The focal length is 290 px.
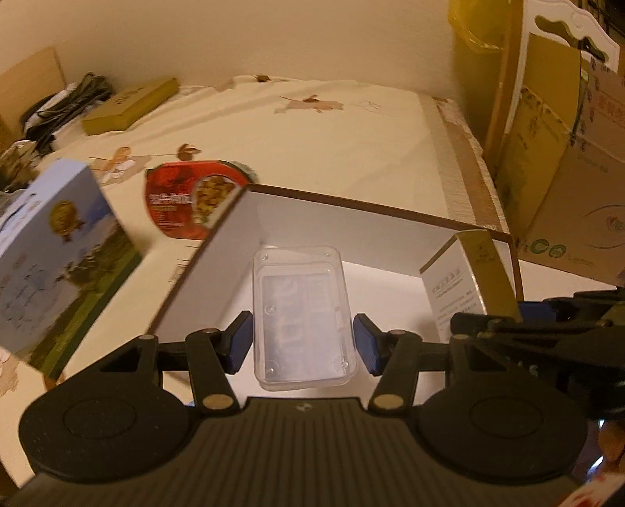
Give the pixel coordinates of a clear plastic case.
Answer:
(303,316)

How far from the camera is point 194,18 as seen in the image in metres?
0.79

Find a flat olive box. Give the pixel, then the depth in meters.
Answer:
[128, 105], 0.839 meters

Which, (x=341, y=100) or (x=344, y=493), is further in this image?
(x=341, y=100)

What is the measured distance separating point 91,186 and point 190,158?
1.183 ft

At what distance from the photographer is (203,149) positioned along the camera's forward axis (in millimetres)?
668

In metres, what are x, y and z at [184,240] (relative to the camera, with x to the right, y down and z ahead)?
(-0.203, -0.014, 0.468)

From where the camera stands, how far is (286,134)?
68.3 centimetres

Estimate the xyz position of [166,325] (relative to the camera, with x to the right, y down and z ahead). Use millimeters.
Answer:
(-134, 76, 255)

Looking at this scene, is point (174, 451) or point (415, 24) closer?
point (174, 451)

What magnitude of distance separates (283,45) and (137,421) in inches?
43.35

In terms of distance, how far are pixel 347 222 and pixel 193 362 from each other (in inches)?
11.65

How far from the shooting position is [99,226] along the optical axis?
0.34 metres

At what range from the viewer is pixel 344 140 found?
2.122 feet

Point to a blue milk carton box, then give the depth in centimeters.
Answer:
(58, 269), 28.9 centimeters

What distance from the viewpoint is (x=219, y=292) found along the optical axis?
349 mm

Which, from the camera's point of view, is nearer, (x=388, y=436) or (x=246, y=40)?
(x=388, y=436)

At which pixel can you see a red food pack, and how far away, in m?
[187, 199], 0.427 m

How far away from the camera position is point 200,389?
2.57 inches

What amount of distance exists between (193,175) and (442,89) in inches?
33.97

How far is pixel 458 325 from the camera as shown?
0.16m
